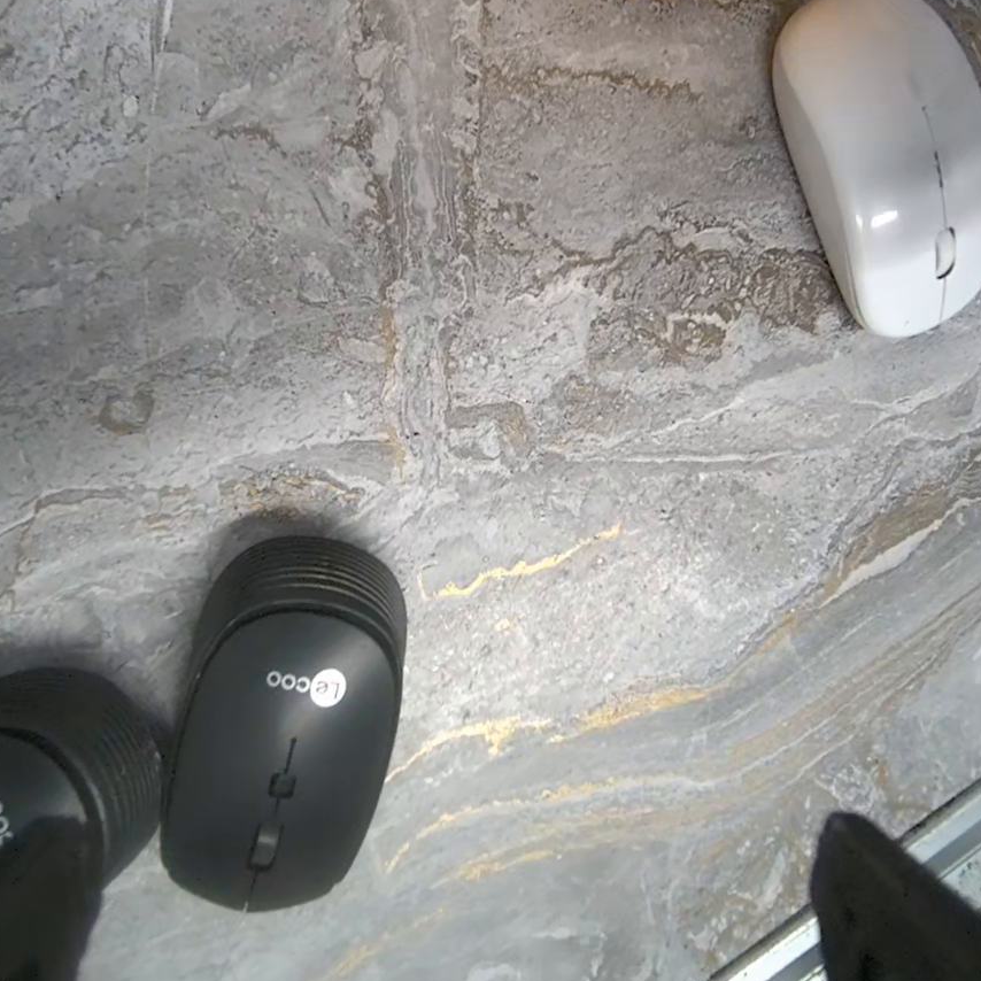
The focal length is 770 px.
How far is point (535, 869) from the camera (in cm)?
25.2
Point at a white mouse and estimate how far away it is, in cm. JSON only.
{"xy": [879, 97], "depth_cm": 23.8}
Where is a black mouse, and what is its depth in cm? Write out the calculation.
Pixel: (282, 757)
Edges: (253, 910), (322, 539)
Apparent size = sqrt((322 - 253)^2 + (910 - 539)^2) = 377 px
Physical size: about 9.7 cm
Distance from the camera = focal length * physical size / apparent size = 770 * 9.7 / 377 = 19.8 cm
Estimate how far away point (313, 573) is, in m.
0.204
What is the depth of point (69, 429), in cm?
20.9
